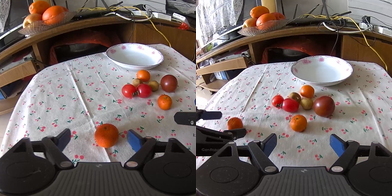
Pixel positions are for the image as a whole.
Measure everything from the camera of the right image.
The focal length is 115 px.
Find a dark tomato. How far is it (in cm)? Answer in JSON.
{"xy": [324, 106], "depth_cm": 20.7}
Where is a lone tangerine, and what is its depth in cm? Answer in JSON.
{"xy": [234, 123], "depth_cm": 19.3}
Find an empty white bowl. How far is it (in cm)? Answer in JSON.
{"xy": [322, 70], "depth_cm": 35.1}
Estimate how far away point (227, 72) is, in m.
0.670
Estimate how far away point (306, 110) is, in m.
0.242
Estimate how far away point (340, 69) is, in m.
0.336
